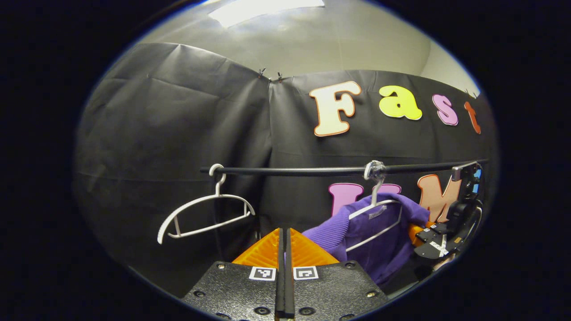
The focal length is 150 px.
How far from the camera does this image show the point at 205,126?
0.469 meters

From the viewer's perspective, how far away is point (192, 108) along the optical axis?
1.378ft

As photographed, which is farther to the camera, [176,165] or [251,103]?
[251,103]

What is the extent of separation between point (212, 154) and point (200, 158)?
51 mm

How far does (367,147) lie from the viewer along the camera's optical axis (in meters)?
0.530

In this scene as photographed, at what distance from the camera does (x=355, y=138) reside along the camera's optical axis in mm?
564

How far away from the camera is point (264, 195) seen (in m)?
0.690

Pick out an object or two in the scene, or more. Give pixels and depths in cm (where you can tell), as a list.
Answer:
- black rail [312,170]: 25.5 cm
- bright light panel [263,9]

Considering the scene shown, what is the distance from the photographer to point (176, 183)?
350 mm

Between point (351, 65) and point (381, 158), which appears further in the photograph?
point (351, 65)

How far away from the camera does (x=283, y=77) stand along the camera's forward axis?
938mm

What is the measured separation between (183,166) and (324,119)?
2.140 feet

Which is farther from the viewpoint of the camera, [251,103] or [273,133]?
[273,133]

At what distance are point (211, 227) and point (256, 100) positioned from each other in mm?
756

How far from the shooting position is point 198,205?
40.4 cm

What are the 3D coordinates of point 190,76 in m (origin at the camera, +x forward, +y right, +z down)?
(0.392, -0.406, -0.421)

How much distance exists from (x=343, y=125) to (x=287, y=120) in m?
0.322

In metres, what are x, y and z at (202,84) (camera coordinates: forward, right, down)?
(0.454, -0.359, -0.385)
